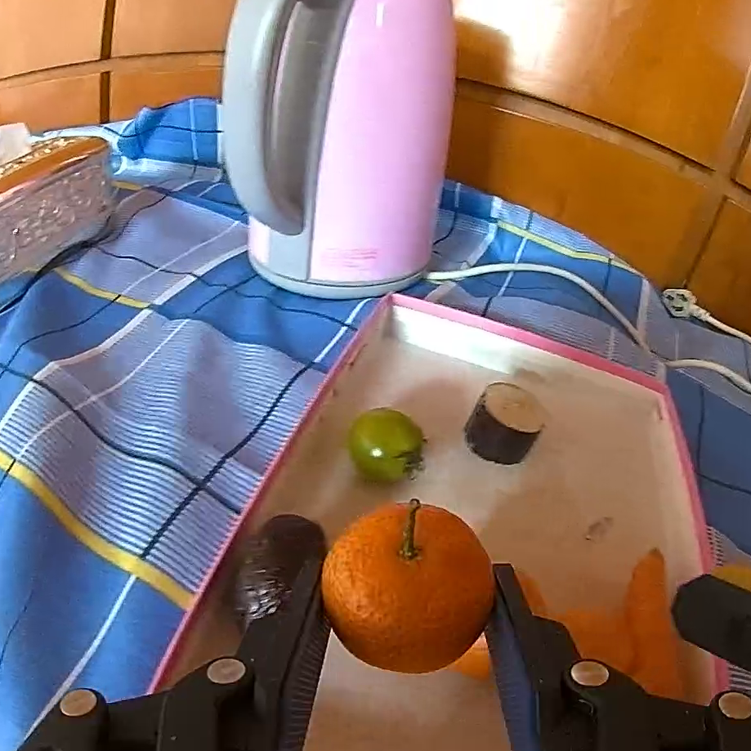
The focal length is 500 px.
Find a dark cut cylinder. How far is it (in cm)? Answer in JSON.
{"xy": [502, 424], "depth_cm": 23.0}
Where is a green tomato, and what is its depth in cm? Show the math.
Pixel: (382, 444)
Opposite edges: (375, 409), (397, 482)
Size in pixels = √((397 − 375)² + (482 − 409)²) = 76 px
Actual size ≈ 3.2 cm
Distance = focal length × actual size / size in pixels = 500 × 3.2 / 76 = 21.1 cm
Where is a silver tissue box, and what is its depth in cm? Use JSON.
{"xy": [13, 222], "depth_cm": 25.9}
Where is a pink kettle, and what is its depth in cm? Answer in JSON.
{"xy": [341, 118], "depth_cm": 24.6}
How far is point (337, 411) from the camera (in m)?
0.239
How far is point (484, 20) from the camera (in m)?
0.346
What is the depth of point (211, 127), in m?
0.469
